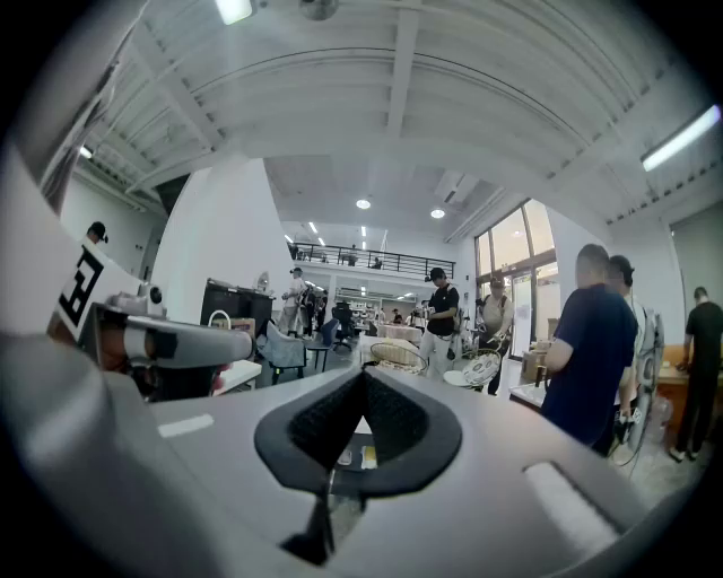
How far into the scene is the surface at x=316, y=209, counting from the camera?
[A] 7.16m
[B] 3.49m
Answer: [A] 7.16m
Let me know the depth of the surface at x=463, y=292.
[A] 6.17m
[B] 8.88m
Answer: [A] 6.17m
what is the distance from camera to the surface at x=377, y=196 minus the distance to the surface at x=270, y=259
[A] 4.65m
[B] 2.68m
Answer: [B] 2.68m
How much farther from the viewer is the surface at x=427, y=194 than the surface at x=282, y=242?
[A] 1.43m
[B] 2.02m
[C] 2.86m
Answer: [A] 1.43m
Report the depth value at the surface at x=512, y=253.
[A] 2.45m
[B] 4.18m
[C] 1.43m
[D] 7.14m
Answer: [B] 4.18m
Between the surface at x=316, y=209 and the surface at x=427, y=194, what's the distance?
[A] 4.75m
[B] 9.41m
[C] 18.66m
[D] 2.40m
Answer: [A] 4.75m
